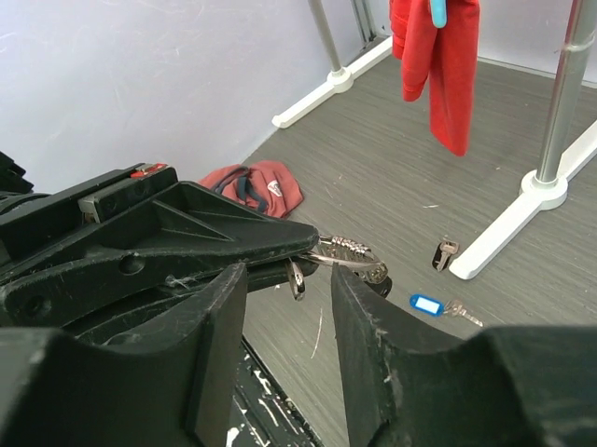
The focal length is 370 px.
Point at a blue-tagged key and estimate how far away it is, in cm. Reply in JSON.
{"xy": [422, 303], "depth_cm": 52.4}
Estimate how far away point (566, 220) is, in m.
0.507
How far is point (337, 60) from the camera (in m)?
0.802
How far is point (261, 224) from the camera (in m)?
0.178
